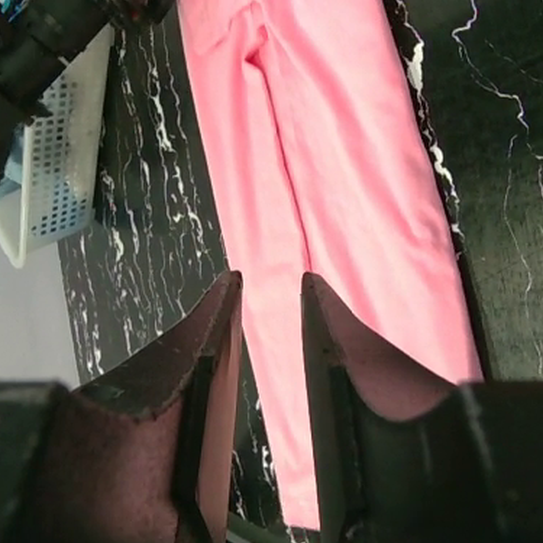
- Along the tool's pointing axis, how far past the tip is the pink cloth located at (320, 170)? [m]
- 0.200 metres
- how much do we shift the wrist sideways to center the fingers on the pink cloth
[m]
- 0.034 metres to the right
